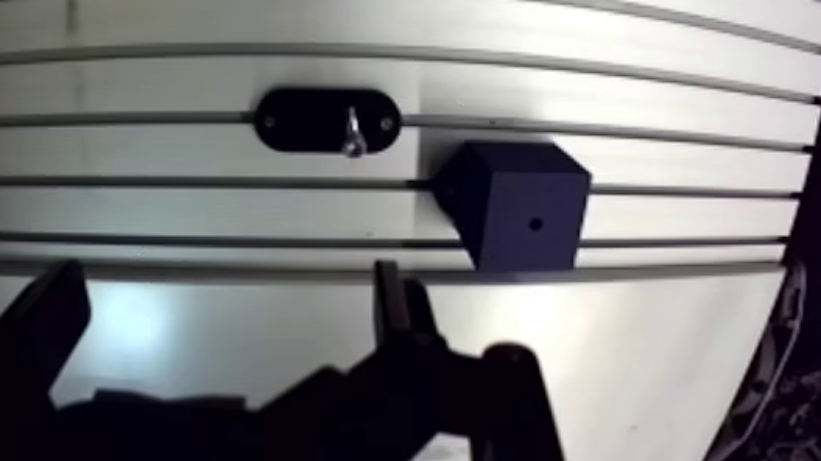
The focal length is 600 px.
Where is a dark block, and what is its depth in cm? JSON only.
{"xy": [511, 187], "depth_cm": 38.0}
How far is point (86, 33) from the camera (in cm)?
39.4
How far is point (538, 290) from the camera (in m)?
0.49
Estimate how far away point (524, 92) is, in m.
0.43
